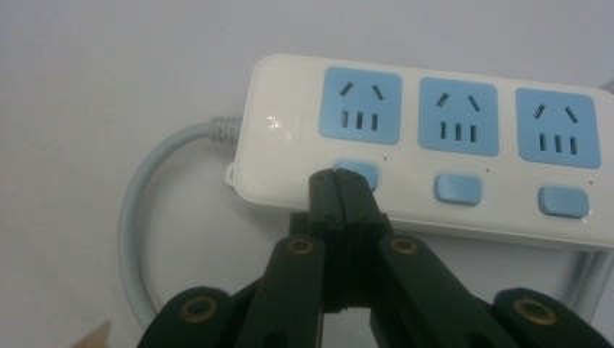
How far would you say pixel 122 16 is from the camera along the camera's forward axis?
0.184 m

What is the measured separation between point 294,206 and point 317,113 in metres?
0.041

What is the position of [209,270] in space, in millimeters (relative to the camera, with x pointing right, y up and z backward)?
(-46, -45, -148)

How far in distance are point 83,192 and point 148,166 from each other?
4.1cm

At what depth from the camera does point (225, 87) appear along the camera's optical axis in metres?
0.172

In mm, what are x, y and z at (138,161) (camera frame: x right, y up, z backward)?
(-86, 6, -161)

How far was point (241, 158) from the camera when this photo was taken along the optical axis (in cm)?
13.1

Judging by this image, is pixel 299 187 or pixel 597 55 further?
pixel 597 55

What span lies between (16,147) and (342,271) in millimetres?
185

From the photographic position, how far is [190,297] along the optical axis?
6.0cm

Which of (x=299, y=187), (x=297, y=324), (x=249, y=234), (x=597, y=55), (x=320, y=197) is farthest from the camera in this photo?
(x=597, y=55)

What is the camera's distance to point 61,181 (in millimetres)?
159

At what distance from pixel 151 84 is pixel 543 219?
0.198 meters

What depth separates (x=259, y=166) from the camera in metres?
0.130

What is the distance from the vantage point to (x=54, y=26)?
0.182 meters

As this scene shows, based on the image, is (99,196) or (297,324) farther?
(99,196)

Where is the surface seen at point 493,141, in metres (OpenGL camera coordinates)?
(0.078, 0.014, -0.132)

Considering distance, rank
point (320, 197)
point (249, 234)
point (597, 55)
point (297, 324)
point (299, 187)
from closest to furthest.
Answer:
point (297, 324) → point (320, 197) → point (299, 187) → point (249, 234) → point (597, 55)

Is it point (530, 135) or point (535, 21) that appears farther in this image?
point (535, 21)

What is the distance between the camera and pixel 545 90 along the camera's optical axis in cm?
13.8

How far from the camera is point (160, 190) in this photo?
157mm

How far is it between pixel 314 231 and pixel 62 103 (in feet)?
0.559

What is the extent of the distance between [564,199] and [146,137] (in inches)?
7.57
